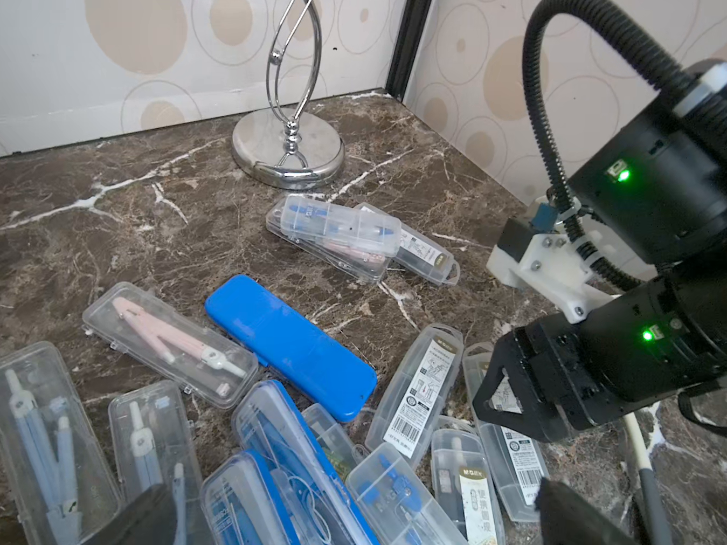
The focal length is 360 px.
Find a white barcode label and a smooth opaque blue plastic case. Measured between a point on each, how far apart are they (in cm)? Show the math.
White barcode label: at (415, 408), depth ≈ 29.1 cm
Smooth opaque blue plastic case: at (322, 367), depth ≈ 29.6 cm
Offset in the image plane ≈ 8.1 cm
Depth offset = 29.6 - 29.1 = 0.5 cm
Distance = √(offset in the image plane² + depth offset²) = √(8.1² + 0.5²) = 8.1 cm
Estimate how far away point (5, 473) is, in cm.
22.7
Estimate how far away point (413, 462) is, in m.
0.270
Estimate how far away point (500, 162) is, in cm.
61.4
